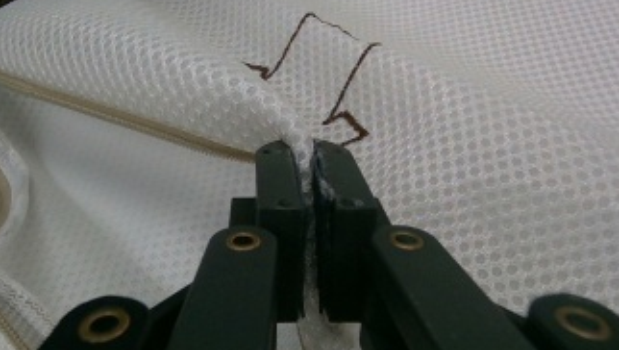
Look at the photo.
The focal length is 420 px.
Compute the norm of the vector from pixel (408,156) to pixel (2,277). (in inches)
I'd say 4.9 in.
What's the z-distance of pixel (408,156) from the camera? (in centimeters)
Roughly 13.4 cm.
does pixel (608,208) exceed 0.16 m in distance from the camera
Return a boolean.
False
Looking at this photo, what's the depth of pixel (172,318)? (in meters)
Close to 0.063 m.
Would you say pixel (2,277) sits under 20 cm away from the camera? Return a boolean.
True
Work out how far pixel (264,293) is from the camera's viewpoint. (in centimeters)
It's 6.0 cm away.
